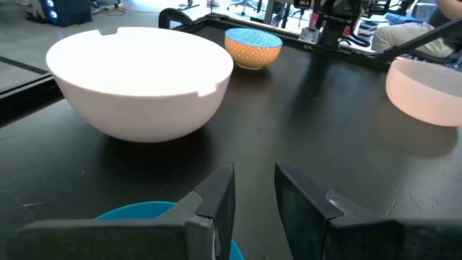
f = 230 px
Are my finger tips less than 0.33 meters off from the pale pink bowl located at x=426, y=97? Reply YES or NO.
NO.

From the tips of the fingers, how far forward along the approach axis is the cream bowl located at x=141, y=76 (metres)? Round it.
0.26 meters.

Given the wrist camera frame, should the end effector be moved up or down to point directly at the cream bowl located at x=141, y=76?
Up.

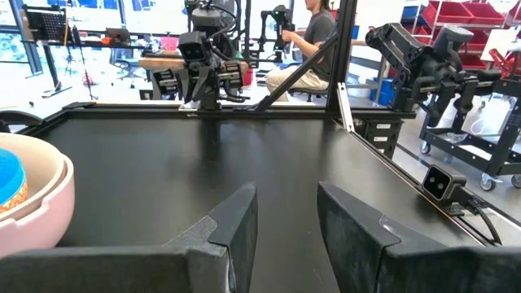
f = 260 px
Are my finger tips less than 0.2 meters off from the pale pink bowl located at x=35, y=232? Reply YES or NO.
NO.

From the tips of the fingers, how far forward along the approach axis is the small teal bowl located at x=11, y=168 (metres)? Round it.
0.15 meters.

